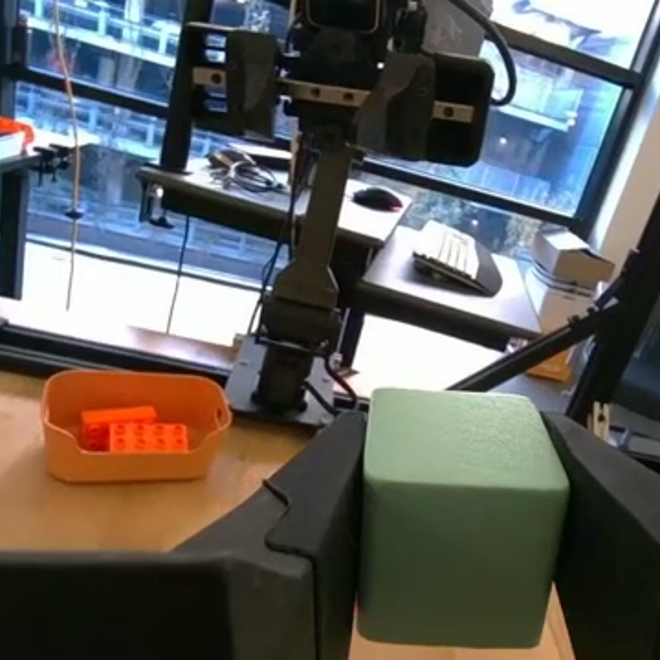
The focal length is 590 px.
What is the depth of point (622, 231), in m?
3.319
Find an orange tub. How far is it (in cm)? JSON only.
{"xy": [134, 422], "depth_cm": 54.9}
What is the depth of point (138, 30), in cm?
295.8
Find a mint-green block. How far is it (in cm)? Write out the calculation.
Location: (462, 514)
Edges: (364, 515), (562, 523)
Span in the image = √((562 - 364)² + (523 - 515)²) = 198 px
Physical span ≈ 2.8 cm
Distance from the camera = focal length × physical span / span in the image = 590 × 2.8 / 198 = 8.3 cm
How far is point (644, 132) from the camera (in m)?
3.164
